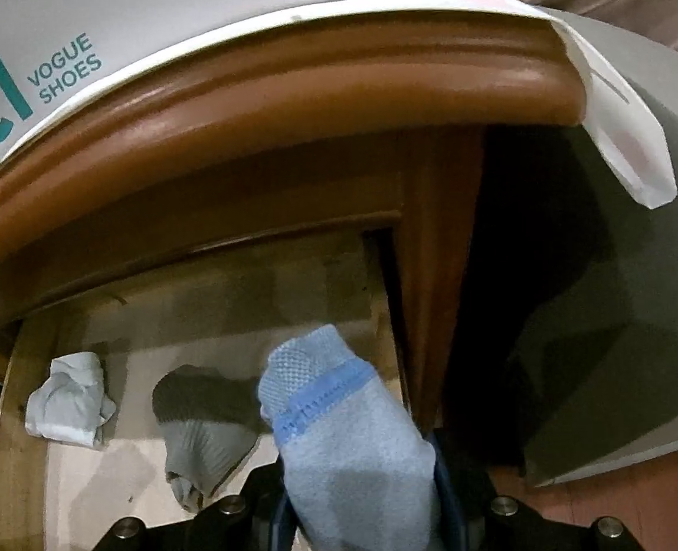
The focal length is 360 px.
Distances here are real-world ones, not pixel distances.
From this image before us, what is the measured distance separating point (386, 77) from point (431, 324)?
15.5cm

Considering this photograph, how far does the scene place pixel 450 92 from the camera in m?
0.069

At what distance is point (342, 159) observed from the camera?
11.8 cm

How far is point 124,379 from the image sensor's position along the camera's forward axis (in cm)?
27.9

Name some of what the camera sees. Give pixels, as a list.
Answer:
- open drawer [13,403]

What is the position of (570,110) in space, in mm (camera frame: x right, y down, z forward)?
(55, -44, 69)

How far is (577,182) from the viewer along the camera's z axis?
0.657 feet

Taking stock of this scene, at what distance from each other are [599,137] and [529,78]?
36 mm

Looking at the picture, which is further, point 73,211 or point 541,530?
point 73,211

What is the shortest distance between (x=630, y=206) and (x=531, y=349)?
19.0 cm

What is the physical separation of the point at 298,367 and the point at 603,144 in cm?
10.9

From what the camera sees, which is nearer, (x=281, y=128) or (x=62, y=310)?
(x=281, y=128)

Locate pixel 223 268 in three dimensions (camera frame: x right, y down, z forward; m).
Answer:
(-0.107, -0.009, 0.324)

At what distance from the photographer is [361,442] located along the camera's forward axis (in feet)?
0.262

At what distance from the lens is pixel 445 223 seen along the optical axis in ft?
0.463

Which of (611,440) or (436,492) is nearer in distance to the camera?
(436,492)

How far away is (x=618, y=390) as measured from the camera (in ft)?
0.514

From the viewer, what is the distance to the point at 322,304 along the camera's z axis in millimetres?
287
